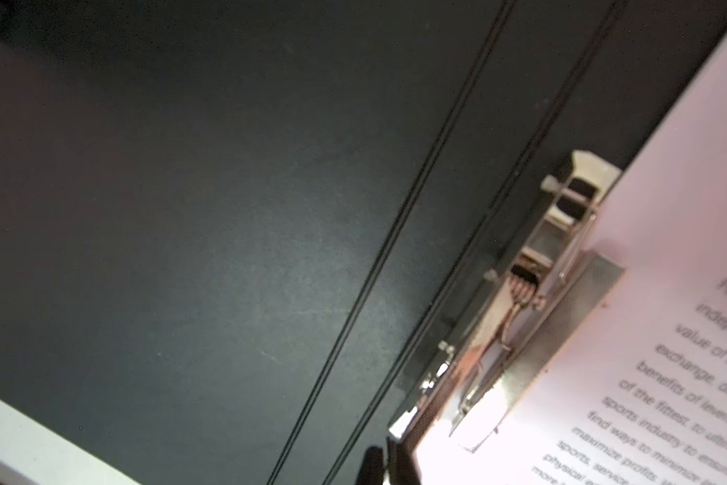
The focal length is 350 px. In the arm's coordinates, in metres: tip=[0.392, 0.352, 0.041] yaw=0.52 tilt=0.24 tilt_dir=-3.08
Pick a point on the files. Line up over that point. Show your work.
Files: at (712, 333)
Spot straight below the gripper: (396, 394)
Error right in the image: about 0.081 m
Error up in the image: about 0.033 m
Image right, in the arm's axes = (cos(yaw), sin(yaw)) = (cos(0.52), sin(0.52)) = (0.868, 0.497)
Image up, in the arm's axes = (-sin(yaw), cos(yaw)) = (-0.497, 0.868)
Move = error right * image right + error up * image up = 0.081 * (0.868, 0.497) + 0.033 * (-0.497, 0.868) = (0.054, 0.069) m
Target = tip + move = (0.392, 0.352) + (0.054, 0.069) = (0.446, 0.421) m
Length of the move = sqrt(0.054^2 + 0.069^2) = 0.088 m
Lined up to begin with (within 0.02 m)? 0.088 >= 0.02, so no
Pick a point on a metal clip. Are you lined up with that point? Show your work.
Metal clip: at (522, 342)
Spot straight below the gripper: (396, 394)
Error right in the image: about 0.036 m
Error up in the image: about 0.025 m
Image right, in the arm's axes = (cos(yaw), sin(yaw)) = (cos(0.52), sin(0.52)) = (0.868, 0.497)
Image up, in the arm's axes = (-sin(yaw), cos(yaw)) = (-0.497, 0.868)
Move = error right * image right + error up * image up = 0.036 * (0.868, 0.497) + 0.025 * (-0.497, 0.868) = (0.019, 0.040) m
Target = tip + move = (0.392, 0.352) + (0.019, 0.040) = (0.411, 0.392) m
Length of the move = sqrt(0.019^2 + 0.040^2) = 0.044 m
Lined up (within 0.02 m)? 0.044 >= 0.02, so no
